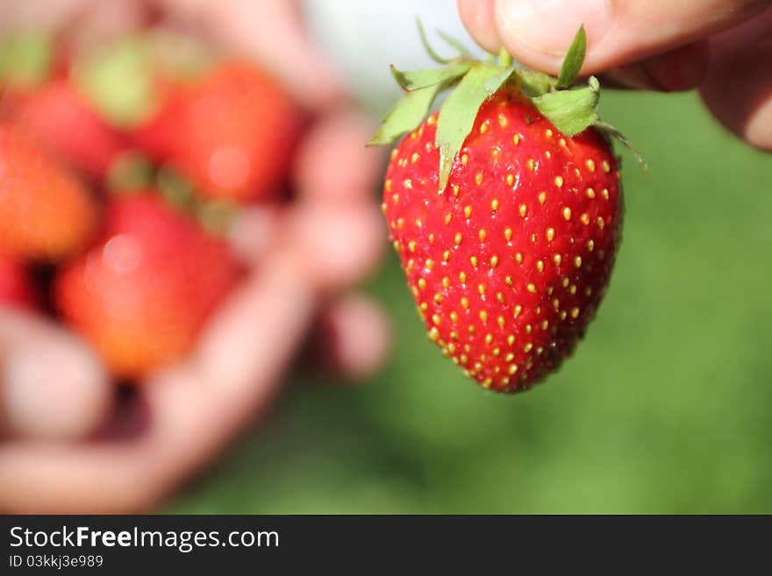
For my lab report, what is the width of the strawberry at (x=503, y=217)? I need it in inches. approx. 1.2 inches
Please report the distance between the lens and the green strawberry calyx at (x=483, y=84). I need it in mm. approx. 178 millimeters
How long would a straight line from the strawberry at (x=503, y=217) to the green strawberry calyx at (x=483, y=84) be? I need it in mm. approx. 17 millimeters
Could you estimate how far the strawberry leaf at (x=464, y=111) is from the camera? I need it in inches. approx. 7.1 inches
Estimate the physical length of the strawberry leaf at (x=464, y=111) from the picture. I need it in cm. approx. 1.7 centimeters
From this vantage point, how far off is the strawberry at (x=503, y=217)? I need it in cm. approx. 18.2 centimeters
